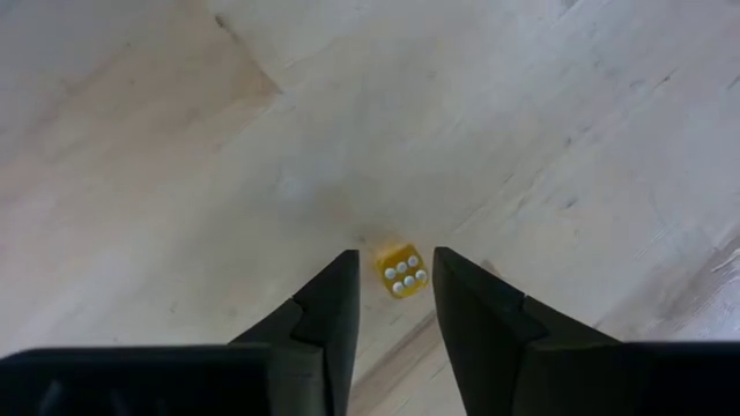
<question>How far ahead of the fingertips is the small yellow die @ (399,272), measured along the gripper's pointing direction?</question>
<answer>0.014 m</answer>
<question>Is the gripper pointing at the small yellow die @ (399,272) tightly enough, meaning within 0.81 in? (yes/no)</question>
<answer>yes</answer>
